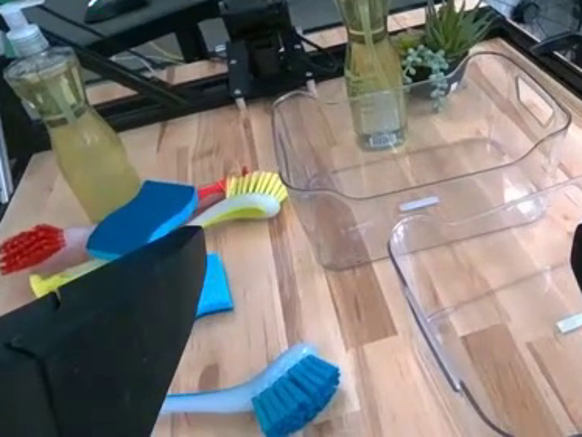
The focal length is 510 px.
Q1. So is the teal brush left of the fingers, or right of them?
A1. I'd say left.

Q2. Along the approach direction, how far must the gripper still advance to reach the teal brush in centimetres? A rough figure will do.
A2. Still 17 centimetres.

